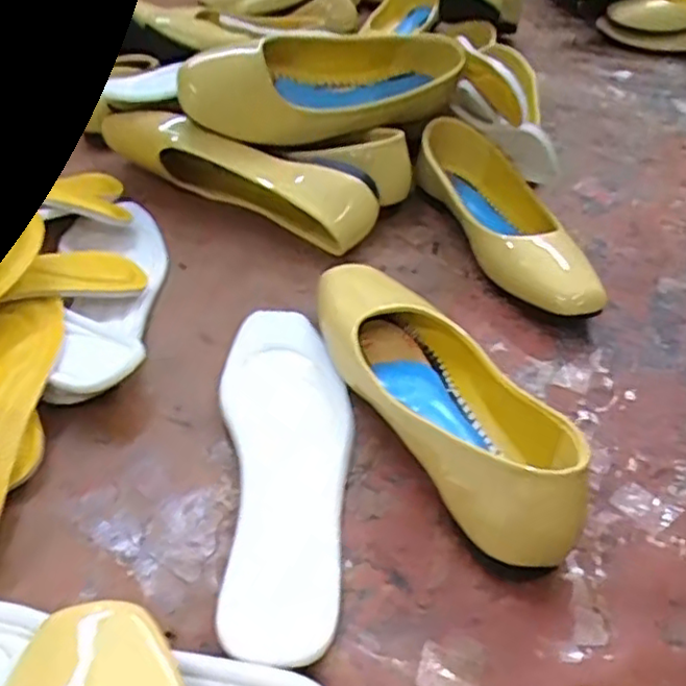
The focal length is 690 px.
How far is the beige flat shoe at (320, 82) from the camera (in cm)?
57.7
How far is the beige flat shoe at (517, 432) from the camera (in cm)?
40.9
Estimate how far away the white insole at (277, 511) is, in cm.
38.3
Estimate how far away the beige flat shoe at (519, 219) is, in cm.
56.4
